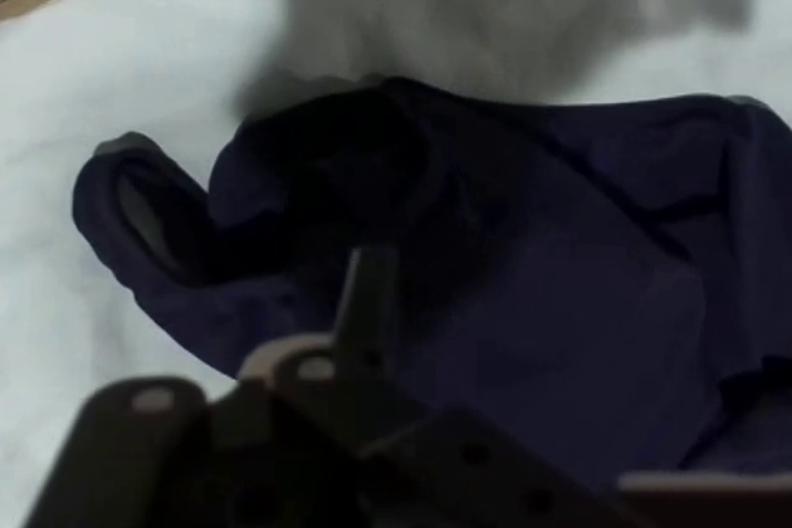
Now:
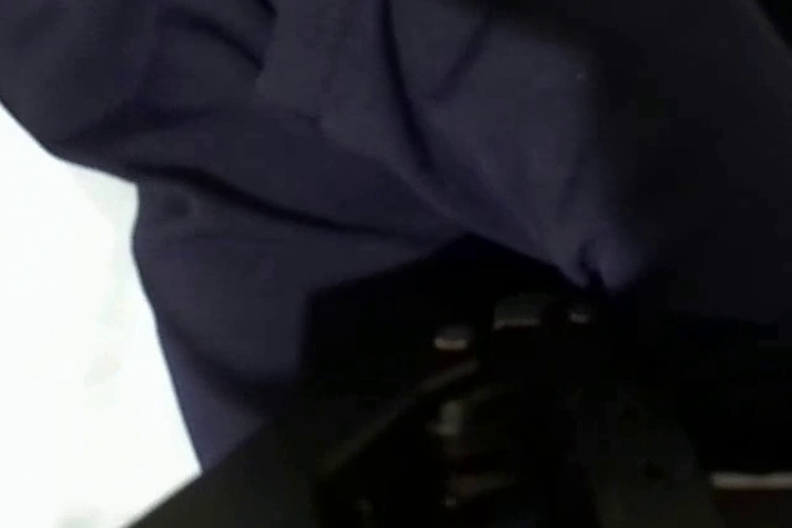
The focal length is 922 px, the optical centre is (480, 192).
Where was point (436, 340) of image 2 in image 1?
on the gripper
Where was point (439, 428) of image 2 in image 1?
on the gripper
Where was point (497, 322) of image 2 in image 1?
on the gripper
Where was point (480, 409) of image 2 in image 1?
on the gripper
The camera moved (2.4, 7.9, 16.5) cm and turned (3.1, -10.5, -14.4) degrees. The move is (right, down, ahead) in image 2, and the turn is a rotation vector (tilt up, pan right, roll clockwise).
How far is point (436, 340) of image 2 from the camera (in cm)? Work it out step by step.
Match in image 1: it moves with the camera, so can't triangulate
Depth by eye ~ 12.4 cm
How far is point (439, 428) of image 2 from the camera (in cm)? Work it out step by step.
Match in image 1: it moves with the camera, so can't triangulate
Depth by eye ~ 11.8 cm
